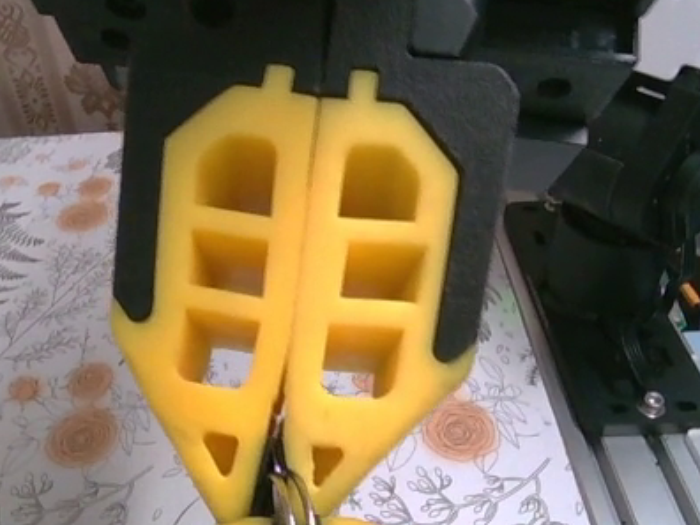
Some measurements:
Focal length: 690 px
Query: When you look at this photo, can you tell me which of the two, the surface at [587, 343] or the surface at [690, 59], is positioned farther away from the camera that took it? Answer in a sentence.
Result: It would be the surface at [587, 343].
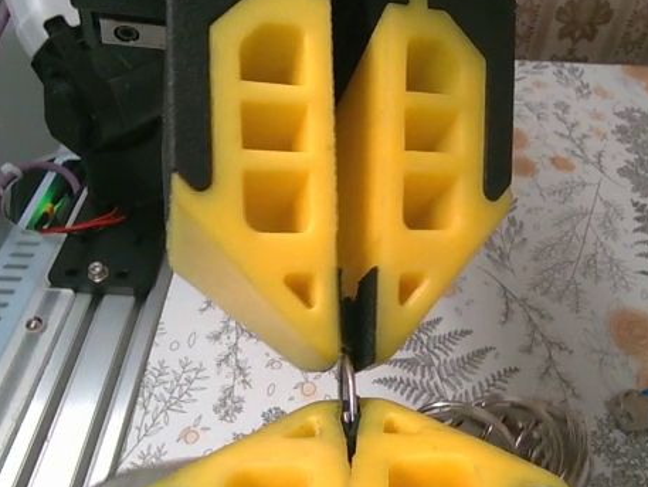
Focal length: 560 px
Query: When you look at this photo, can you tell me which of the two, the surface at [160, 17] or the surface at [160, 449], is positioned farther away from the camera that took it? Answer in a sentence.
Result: It would be the surface at [160, 449].
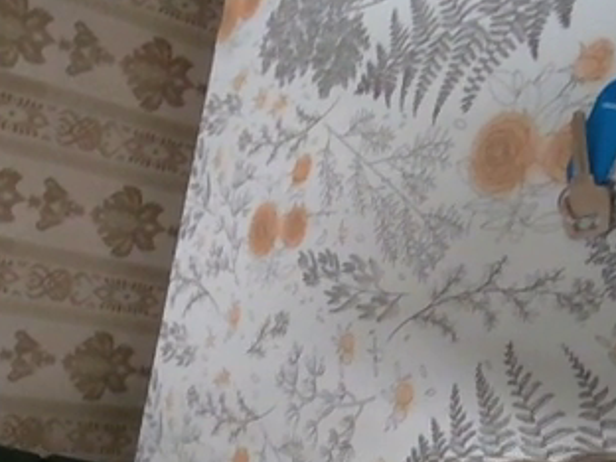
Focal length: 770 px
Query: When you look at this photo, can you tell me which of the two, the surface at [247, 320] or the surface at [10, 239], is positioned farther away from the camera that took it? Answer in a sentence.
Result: It would be the surface at [10, 239].
